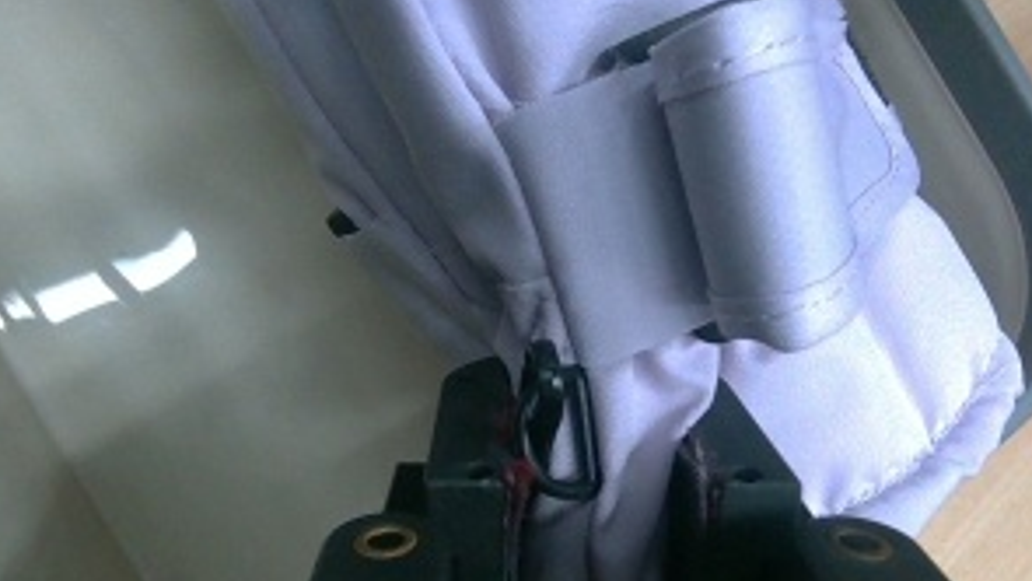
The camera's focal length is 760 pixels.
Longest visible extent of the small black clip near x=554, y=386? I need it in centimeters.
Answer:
roughly 1.8cm
